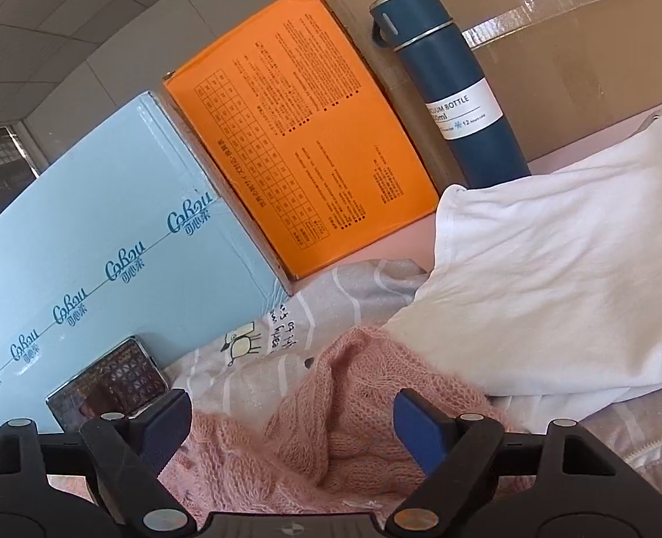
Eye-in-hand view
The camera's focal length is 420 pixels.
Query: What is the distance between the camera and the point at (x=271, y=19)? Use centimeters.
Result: 40.2 centimeters.
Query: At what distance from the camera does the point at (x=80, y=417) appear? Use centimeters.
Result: 43.3 centimeters.
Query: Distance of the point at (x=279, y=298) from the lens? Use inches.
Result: 18.8 inches.
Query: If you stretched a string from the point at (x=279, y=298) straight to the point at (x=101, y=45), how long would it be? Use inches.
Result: 174.3 inches.
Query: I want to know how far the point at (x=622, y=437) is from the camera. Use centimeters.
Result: 13.2 centimeters.
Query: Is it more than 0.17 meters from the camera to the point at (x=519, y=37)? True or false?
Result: True.
